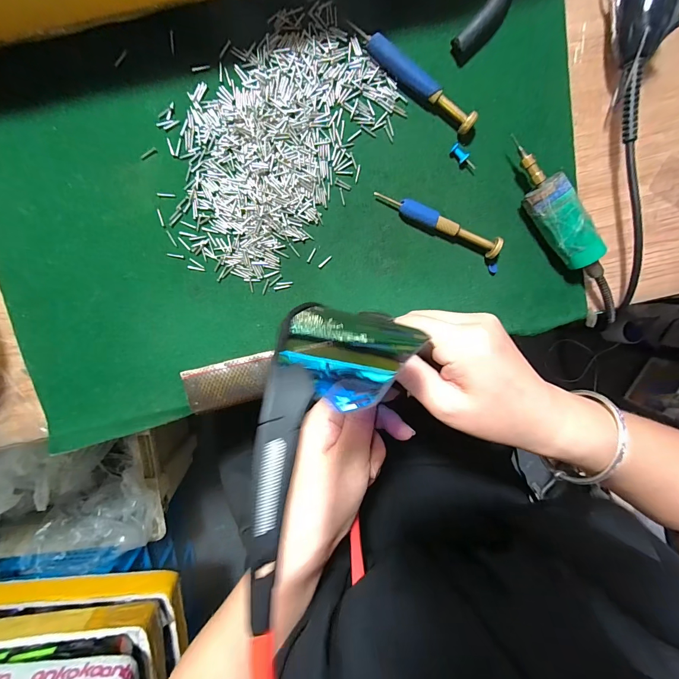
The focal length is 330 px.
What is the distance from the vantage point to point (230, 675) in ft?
0.71

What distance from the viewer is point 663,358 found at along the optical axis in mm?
1027

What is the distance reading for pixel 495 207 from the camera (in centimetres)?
24.9

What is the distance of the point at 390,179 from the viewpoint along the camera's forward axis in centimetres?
24.3

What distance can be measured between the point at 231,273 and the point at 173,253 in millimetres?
43

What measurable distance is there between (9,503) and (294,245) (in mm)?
906

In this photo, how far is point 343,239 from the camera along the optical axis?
9.75 inches

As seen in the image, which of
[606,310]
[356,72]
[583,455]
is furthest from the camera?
[606,310]

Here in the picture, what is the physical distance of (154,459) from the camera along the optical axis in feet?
2.43

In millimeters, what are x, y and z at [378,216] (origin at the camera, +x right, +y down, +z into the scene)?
(29, -91, 247)

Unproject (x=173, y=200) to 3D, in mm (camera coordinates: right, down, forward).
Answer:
(-117, -98, 236)

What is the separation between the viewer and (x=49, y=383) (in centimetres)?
24.9

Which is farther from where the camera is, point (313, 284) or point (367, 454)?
point (313, 284)

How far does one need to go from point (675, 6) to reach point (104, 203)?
389 mm

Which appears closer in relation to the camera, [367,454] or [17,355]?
[367,454]

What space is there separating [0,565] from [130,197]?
91.7 centimetres

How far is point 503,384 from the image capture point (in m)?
0.17

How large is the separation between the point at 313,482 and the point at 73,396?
0.628 feet

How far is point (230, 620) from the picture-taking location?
231 mm

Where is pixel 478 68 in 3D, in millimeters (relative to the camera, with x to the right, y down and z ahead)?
(97, -190, 234)

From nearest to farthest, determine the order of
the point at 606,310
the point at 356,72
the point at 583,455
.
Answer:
the point at 583,455, the point at 356,72, the point at 606,310

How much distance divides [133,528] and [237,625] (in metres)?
0.68
